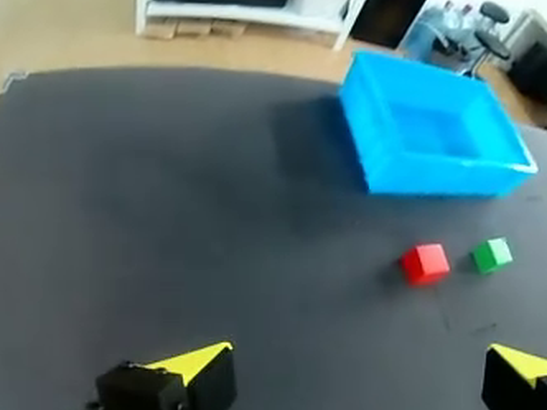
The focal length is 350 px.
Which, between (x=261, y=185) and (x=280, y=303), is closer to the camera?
(x=280, y=303)

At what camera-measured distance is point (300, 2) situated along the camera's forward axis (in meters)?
1.602

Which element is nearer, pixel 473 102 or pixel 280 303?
pixel 280 303

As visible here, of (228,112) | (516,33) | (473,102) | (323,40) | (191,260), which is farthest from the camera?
(516,33)

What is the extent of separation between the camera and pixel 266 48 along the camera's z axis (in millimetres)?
1649

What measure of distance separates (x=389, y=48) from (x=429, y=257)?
205.8 cm

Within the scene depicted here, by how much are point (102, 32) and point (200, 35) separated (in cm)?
54.2

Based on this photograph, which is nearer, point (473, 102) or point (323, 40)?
point (473, 102)

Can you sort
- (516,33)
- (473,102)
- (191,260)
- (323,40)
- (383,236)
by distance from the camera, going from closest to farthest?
(191,260)
(383,236)
(473,102)
(323,40)
(516,33)

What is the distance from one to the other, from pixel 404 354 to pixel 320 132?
0.826ft

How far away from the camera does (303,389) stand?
0.774 feet

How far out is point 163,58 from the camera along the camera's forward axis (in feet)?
4.802

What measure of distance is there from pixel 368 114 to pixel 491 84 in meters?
2.458

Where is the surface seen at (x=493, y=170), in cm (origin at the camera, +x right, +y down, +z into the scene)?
(24.2, -4.2, 33.0)

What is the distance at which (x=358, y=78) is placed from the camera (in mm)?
368

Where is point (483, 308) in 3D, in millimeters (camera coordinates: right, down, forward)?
(213, 109, 299)

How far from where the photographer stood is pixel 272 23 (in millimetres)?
1802

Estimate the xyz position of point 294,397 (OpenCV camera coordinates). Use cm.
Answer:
(0.9, 14.3, 23.1)

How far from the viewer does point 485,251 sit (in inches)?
12.54

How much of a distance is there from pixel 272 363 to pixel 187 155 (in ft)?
0.671

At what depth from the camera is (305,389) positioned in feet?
0.774

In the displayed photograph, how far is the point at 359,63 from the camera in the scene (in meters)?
0.359

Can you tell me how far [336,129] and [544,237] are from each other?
1.100ft
